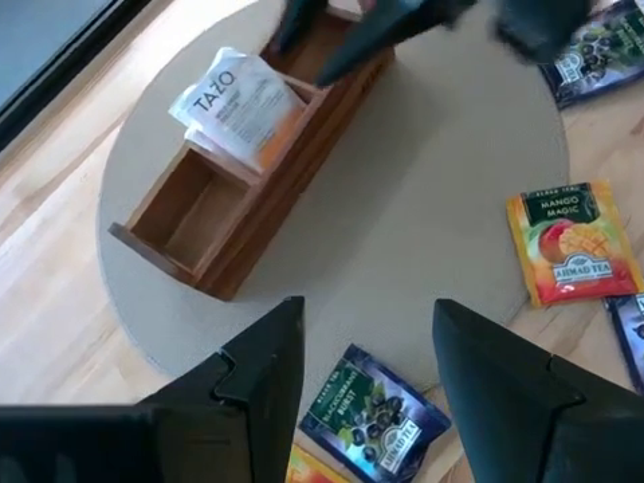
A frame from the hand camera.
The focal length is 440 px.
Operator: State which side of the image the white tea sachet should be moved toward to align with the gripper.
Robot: Right
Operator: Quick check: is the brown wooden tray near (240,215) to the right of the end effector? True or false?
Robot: False
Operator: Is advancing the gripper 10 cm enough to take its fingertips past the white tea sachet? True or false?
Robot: False
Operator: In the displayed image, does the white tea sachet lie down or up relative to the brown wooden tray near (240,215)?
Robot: Up
